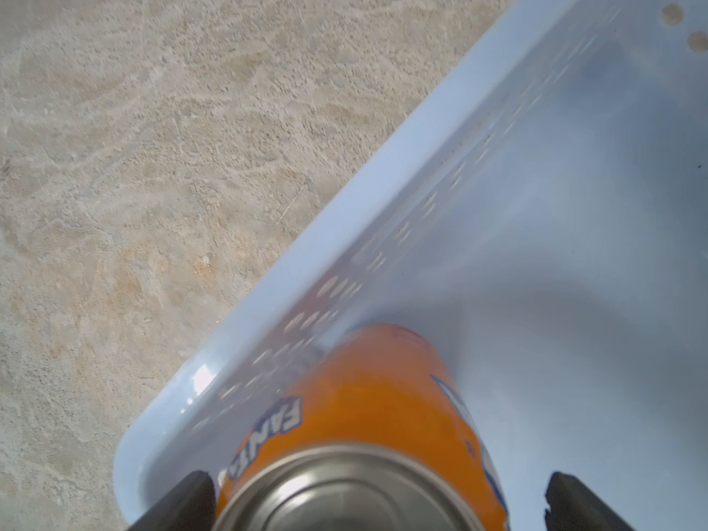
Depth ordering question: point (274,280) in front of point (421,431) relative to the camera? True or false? False.
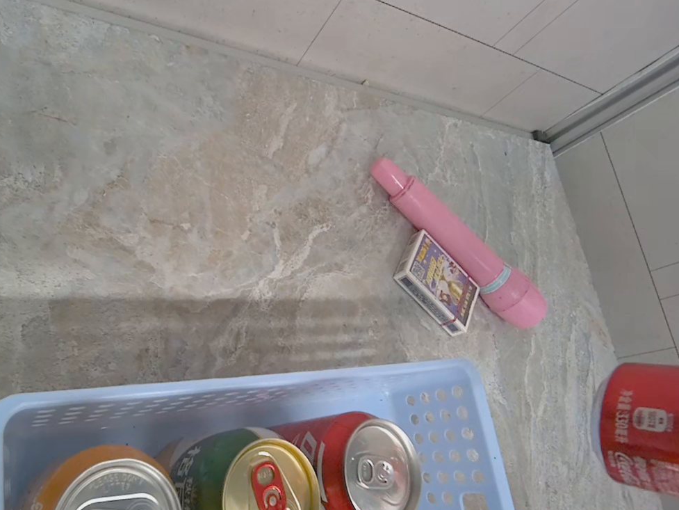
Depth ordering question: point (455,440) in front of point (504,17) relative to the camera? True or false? True.
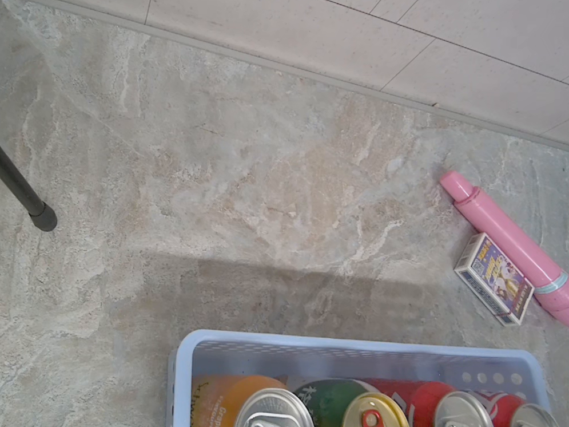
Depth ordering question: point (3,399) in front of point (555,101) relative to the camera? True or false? True.
